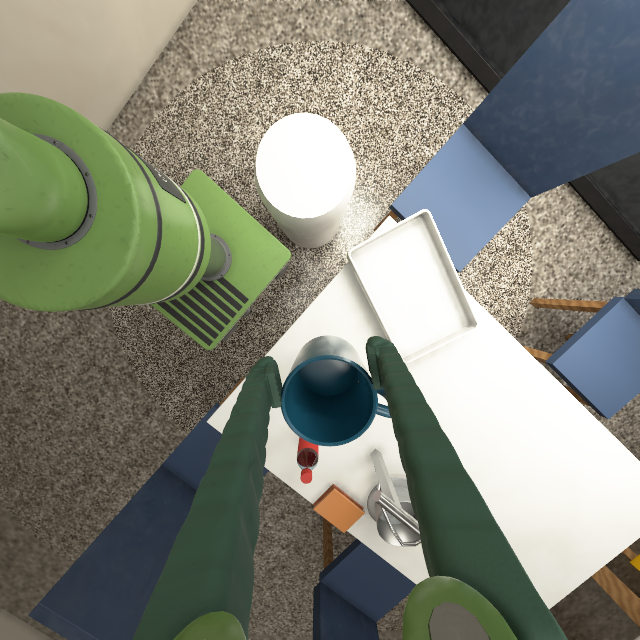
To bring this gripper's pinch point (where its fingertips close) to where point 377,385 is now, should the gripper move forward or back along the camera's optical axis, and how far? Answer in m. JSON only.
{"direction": "back", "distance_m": 0.035}

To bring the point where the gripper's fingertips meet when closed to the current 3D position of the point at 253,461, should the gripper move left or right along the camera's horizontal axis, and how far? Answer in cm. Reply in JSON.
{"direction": "left", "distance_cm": 3.4}

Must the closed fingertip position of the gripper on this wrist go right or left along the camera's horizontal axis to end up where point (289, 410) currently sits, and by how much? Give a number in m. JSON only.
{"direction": "left", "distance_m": 0.033}

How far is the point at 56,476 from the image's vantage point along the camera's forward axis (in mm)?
1679

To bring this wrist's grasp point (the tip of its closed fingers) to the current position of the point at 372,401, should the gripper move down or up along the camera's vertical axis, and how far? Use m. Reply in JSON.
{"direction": "down", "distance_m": 0.029}

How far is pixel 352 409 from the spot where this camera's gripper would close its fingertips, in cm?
6.6

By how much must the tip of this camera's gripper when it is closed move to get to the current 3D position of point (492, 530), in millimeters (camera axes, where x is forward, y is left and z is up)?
(-175, -38, -3)

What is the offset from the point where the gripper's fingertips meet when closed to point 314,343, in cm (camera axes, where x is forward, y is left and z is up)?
(3.0, 1.0, 2.0)

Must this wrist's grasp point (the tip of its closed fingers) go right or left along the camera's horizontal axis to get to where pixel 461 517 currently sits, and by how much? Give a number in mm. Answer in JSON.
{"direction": "right", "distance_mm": 33}

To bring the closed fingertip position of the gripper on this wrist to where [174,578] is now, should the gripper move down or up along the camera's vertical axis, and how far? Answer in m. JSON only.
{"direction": "down", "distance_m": 0.017}

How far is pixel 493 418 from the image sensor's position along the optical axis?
2.727ft

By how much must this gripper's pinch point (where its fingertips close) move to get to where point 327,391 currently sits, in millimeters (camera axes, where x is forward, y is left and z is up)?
(73, -7, -48)

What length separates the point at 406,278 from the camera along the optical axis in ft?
2.47

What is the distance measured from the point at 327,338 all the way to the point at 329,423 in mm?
93

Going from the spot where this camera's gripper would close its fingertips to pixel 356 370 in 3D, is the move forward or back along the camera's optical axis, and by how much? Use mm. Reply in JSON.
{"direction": "forward", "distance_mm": 67}

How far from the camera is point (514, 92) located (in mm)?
755

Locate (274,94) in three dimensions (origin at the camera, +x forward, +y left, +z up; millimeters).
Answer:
(1335, 268, 1327)

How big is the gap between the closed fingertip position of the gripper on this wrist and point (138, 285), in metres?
0.43

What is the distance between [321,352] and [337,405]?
0.10 m

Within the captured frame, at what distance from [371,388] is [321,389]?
11.0 centimetres
